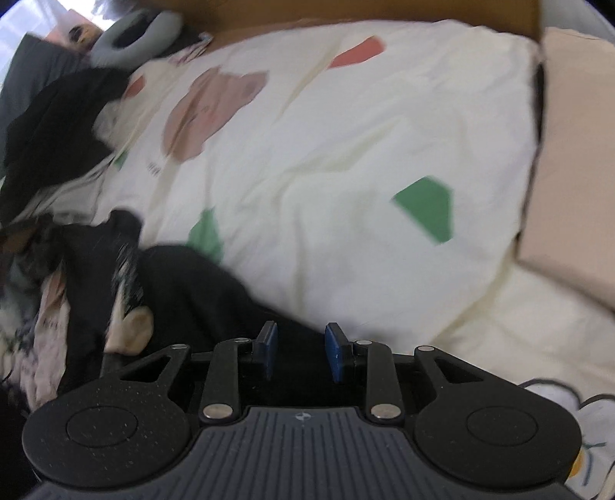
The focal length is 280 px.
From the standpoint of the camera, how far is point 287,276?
226mm

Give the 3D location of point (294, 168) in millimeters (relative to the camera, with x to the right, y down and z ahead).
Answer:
(-11, -87, 259)

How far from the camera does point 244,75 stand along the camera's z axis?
1.204 feet

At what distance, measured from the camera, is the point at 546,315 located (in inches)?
5.10

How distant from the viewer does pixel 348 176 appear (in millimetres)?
231

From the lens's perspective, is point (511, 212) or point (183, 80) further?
point (183, 80)

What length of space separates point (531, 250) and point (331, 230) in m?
0.149

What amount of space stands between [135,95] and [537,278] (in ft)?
2.557

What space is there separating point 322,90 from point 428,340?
10.92 inches

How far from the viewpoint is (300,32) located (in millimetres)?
360

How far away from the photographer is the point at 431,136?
0.674 ft

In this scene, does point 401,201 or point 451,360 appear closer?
point 451,360

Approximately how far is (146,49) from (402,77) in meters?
0.662

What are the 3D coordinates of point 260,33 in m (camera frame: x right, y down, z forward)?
(-0.095, -0.474, 0.447)

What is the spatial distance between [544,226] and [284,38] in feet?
1.519

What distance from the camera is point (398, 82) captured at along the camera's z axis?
241 millimetres

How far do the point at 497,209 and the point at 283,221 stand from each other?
172mm

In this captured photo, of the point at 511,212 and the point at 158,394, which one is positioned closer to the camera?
the point at 158,394

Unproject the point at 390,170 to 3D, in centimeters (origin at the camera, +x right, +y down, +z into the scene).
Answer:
(6.8, -7.3, 21.4)

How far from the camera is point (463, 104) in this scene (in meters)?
0.197

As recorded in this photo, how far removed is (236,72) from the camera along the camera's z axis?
0.382 metres

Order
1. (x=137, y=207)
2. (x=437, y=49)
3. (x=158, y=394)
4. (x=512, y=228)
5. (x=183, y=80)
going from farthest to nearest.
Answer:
(x=183, y=80) > (x=137, y=207) > (x=437, y=49) > (x=512, y=228) > (x=158, y=394)

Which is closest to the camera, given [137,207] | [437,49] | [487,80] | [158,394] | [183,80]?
[158,394]
